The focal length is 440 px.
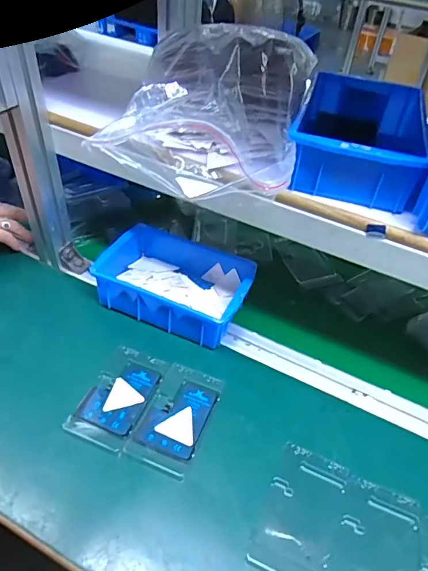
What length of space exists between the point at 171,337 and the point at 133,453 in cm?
16.7

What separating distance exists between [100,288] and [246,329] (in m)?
0.210

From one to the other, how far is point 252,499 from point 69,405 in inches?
9.56

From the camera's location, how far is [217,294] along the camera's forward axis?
644 millimetres

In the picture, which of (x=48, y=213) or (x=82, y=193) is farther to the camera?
(x=82, y=193)

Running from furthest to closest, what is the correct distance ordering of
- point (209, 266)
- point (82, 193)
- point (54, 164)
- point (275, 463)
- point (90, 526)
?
point (82, 193)
point (209, 266)
point (54, 164)
point (275, 463)
point (90, 526)

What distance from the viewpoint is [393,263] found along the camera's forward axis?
45.2 cm

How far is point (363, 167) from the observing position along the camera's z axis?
413mm

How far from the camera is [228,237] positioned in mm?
730

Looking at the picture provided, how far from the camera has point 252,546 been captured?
429 millimetres

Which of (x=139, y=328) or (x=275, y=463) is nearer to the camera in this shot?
(x=275, y=463)

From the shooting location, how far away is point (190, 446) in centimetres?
48.6

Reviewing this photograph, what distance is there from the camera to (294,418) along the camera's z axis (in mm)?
517

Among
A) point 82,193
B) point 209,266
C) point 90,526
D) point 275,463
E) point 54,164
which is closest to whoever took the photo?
point 90,526

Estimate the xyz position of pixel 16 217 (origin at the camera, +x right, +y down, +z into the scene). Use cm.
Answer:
(-30.1, -10.3, 67.2)

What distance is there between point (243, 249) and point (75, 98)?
336 mm

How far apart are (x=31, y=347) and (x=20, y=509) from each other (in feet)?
0.717

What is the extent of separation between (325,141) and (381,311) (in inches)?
13.35

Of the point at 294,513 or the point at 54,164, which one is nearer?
the point at 294,513

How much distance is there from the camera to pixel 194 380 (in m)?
0.544

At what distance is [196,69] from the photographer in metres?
0.458

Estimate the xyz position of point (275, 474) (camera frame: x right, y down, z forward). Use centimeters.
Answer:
(6.6, 20.1, 47.1)

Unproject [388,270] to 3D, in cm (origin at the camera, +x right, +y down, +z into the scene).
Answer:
(18.1, -1.6, 45.9)
